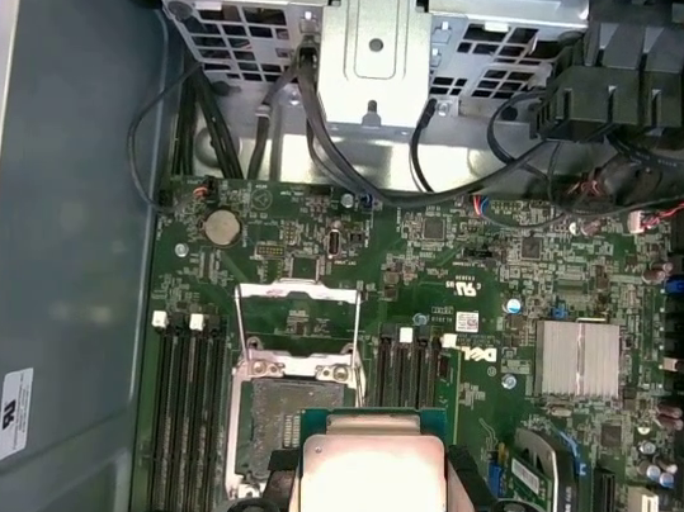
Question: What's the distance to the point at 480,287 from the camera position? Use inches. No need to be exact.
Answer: 12 in

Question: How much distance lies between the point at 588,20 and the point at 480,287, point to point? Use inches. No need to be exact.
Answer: 6 in

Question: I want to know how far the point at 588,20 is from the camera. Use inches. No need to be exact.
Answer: 9 in

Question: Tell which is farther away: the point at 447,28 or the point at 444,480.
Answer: the point at 447,28

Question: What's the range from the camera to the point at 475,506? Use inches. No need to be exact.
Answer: 4 in

